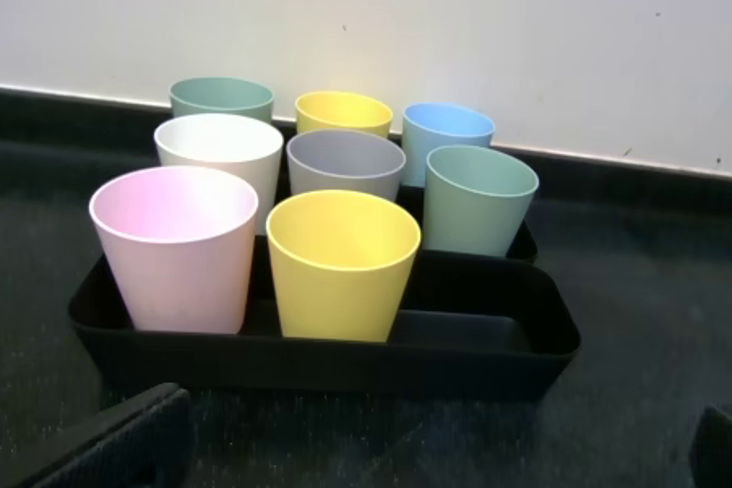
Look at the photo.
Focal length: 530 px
If a robot misplaced the yellow cup at column 341, row 232 onto the white cup at column 229, row 143's location, which direction in the image fixes it, left or right?
Right
A guess about which side of the yellow cup at column 341, row 232 the pink cup at column 172, row 213 is on turned out correct. Which side was guessed, right or left?
Left
Suppose the picture is shown in a mirror. Does the black tray at column 497, row 336 then appear on the left?
Yes
